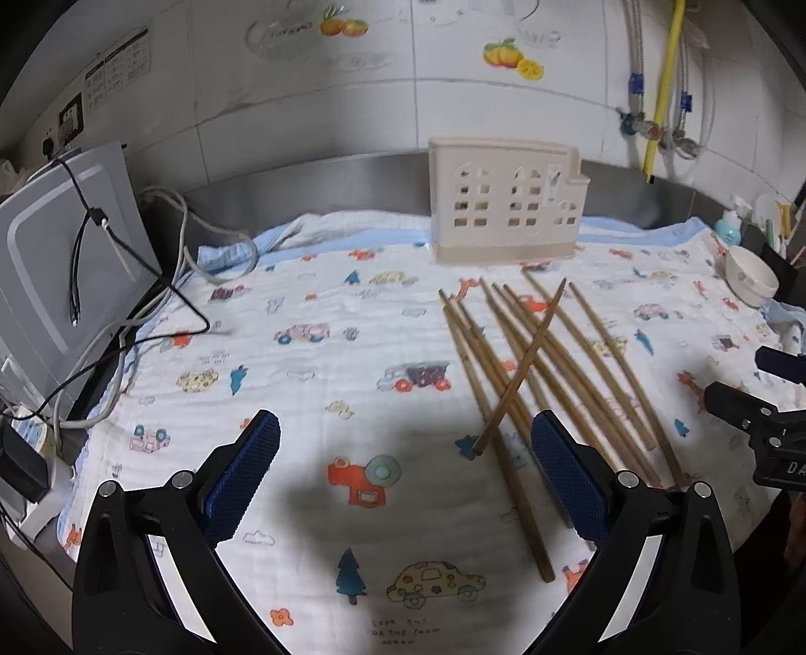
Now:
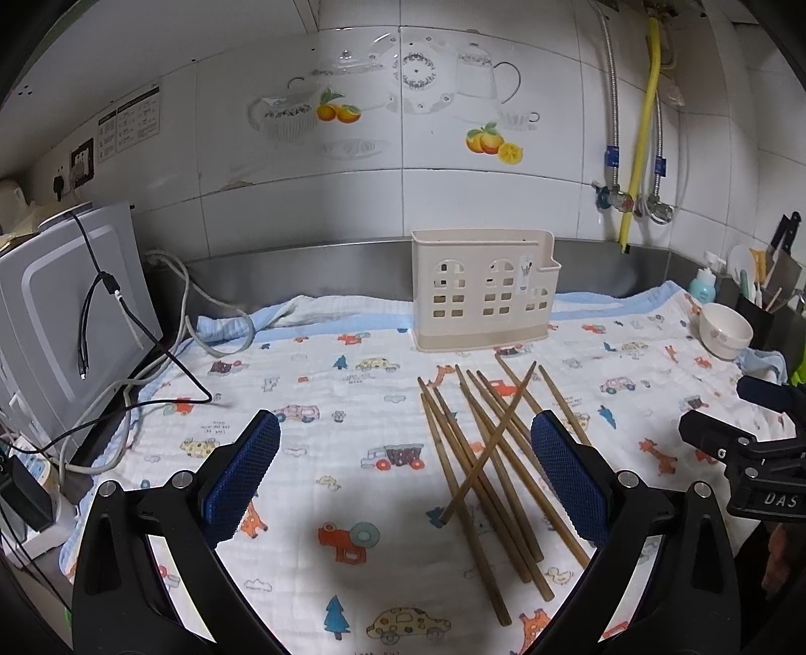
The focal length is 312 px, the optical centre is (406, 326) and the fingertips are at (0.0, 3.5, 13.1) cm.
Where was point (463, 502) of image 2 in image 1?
[498, 430]
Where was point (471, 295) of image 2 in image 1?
[495, 202]
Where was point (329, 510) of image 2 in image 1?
[340, 442]
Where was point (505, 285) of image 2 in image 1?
[531, 194]
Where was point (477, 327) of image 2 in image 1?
[501, 239]
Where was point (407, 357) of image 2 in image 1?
[426, 271]
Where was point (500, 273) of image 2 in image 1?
[527, 181]
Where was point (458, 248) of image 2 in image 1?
[480, 151]
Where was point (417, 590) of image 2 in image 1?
[446, 539]
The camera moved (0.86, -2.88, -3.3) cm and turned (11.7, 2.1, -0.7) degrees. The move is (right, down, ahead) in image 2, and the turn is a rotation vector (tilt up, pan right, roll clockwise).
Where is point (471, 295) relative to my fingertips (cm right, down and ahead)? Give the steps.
Same point in image 1: (495, 202)
Lens distortion: too large to triangulate
Depth by eye ≈ 35.9 cm
Right of the camera = (x − centre x) × depth / focal length = (471 − 406) × 35.9 / 312 = 7.5 cm
Down from the camera = (y − centre y) × depth / focal length = (295 − 326) × 35.9 / 312 = -3.6 cm
Offset = (right, down, depth) − fingertips = (7.5, -3.6, 35.9) − (0.0, 3.5, 13.1) = (7.5, -7.1, 22.8) cm
If I closed now, would that point be between the fingertips? no
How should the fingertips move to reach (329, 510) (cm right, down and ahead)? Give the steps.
Same point in image 1: (340, 442)
Lens distortion: too large to triangulate
Depth by eye ≈ 20.1 cm
Right of the camera ≈ -5.9 cm
Down from the camera ≈ 14.0 cm
Offset = (right, down, depth) − fingertips = (-5.9, 14.0, 20.1) − (0.0, 3.5, 13.1) = (-5.9, 10.5, 7.0) cm
If I closed now, would that point be between the fingertips? no
